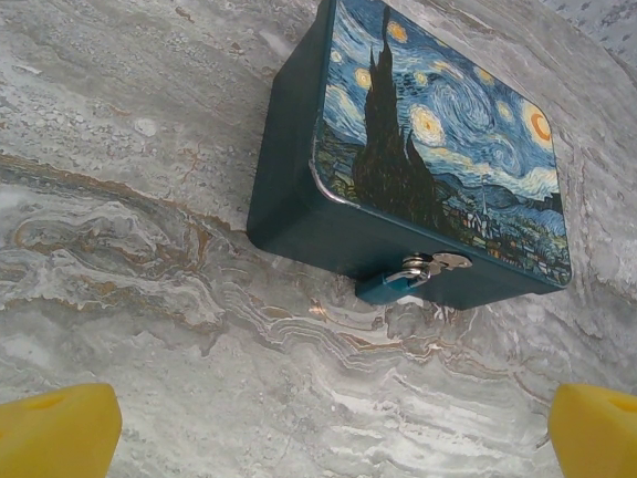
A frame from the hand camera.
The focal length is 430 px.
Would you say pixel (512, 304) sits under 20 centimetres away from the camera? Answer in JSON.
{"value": false}
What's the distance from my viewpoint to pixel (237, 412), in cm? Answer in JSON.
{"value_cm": 19.6}
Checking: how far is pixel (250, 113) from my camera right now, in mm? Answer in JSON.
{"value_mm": 253}
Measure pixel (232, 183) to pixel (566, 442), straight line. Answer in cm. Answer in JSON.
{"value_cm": 18.8}
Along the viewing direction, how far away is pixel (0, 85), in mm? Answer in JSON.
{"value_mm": 184}
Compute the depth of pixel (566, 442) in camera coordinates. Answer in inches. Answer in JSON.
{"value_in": 3.4}
